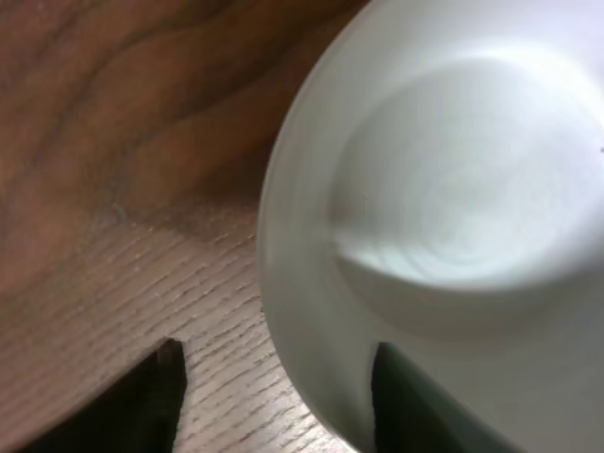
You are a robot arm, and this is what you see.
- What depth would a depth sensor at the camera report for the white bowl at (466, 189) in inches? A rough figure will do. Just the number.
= 5
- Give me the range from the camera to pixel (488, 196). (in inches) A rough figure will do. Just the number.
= 5
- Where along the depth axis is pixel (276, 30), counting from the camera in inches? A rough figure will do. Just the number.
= 4
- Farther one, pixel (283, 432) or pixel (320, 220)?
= pixel (283, 432)
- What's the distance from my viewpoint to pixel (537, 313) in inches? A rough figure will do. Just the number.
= 5
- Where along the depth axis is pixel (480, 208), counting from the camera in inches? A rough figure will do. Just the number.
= 5
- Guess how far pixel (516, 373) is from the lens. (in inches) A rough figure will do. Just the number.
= 5
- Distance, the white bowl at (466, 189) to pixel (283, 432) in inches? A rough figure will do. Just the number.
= 4
